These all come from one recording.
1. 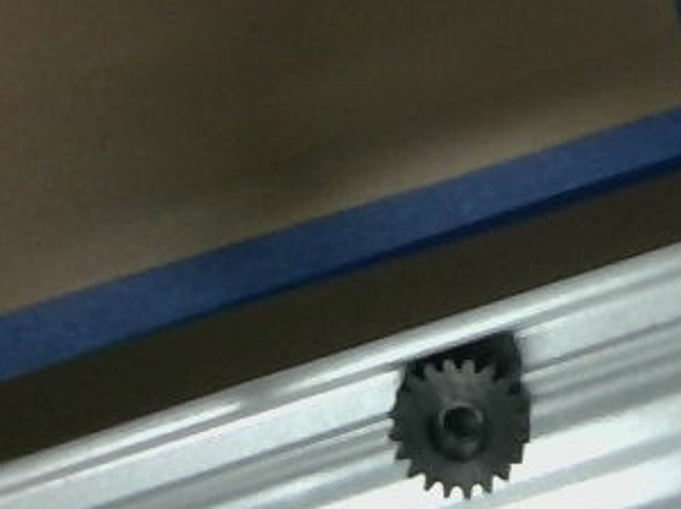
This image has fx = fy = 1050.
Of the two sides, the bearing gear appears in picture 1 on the right.
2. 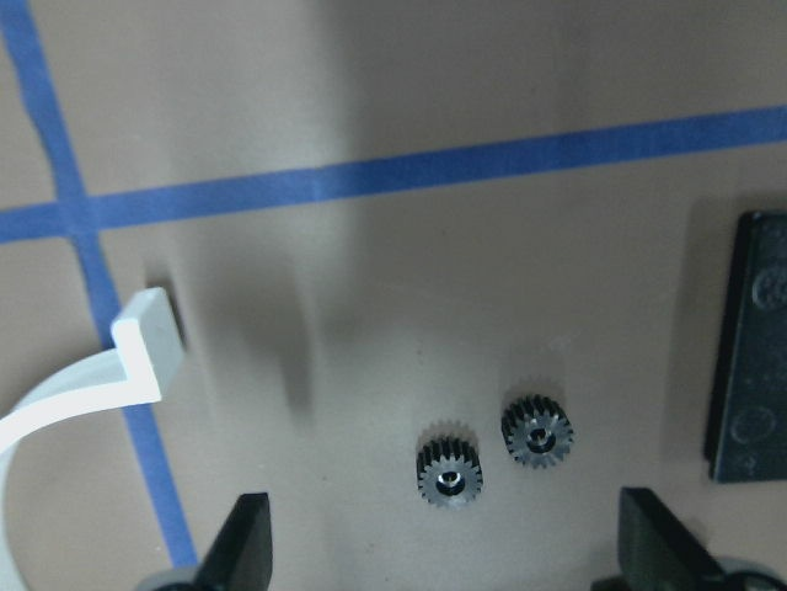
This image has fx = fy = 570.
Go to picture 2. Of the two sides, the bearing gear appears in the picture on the right.
